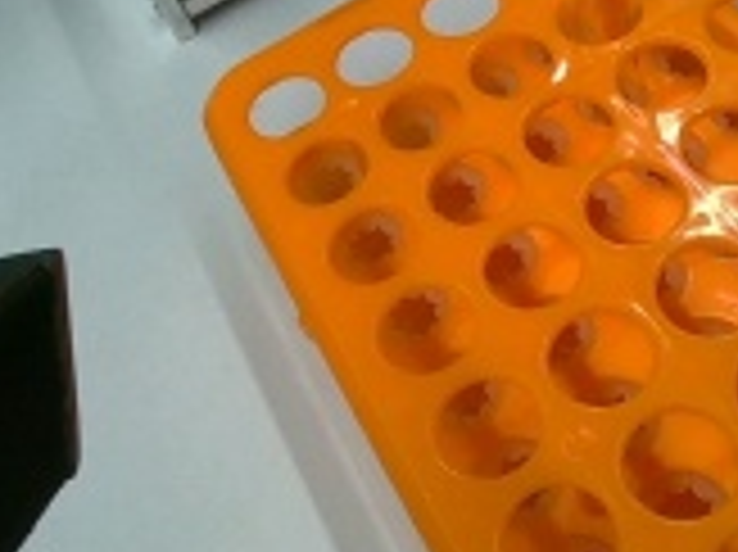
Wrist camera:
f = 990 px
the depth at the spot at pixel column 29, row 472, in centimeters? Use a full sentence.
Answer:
The spot at pixel column 29, row 472 lies at roughly 8.8 cm from the camera.
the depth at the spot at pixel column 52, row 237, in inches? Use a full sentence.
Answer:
The spot at pixel column 52, row 237 sits 11.1 in from the camera.
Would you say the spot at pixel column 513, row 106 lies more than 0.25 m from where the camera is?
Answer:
no
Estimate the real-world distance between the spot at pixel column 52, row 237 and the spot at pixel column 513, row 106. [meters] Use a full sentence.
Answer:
The actual distance between the spot at pixel column 52, row 237 and the spot at pixel column 513, row 106 is close to 0.147 m.
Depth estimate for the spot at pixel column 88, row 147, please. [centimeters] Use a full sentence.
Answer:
From where the picture was taken, the spot at pixel column 88, row 147 is about 29.8 cm away.
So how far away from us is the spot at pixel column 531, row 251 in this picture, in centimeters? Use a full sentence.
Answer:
Seen from the camera, the spot at pixel column 531, row 251 lies at a depth of 18.5 cm.
